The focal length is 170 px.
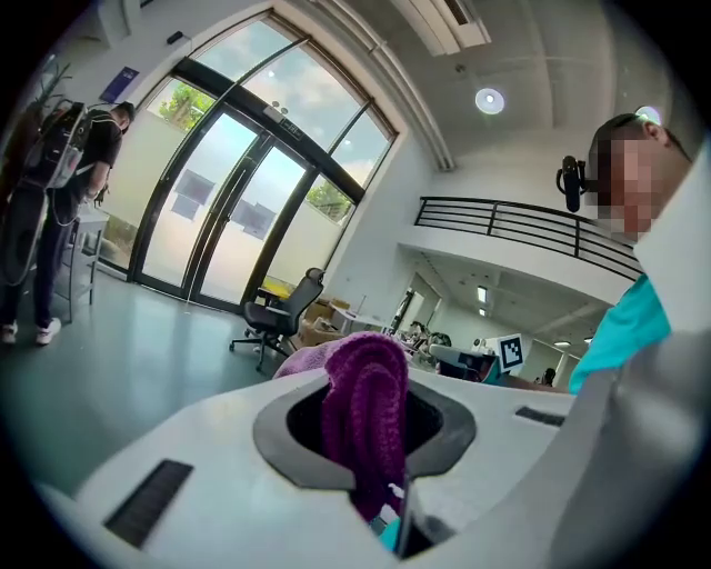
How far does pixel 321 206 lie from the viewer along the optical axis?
8.768 ft

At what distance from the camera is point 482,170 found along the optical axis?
2.951m

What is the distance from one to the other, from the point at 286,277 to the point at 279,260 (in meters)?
0.299

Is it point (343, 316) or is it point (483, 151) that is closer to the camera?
point (343, 316)

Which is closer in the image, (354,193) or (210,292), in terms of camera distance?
(210,292)

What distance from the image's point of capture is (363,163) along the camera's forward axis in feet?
9.640

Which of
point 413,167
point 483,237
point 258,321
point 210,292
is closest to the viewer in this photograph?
point 258,321

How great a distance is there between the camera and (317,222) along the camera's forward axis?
268.2cm

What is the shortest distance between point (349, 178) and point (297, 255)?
5.408ft

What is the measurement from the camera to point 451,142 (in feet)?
11.792

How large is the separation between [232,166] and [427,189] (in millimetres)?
4074

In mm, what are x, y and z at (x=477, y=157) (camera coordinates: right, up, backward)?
(2869, 3087, -3106)

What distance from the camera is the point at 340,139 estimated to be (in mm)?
2408

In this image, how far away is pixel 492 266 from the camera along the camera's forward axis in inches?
92.66

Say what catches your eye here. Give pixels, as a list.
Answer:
- cloth (366, 407)

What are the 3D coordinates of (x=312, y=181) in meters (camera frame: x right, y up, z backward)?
(-0.757, 1.570, -2.360)

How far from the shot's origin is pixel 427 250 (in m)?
3.205

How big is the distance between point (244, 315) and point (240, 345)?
16.15 inches
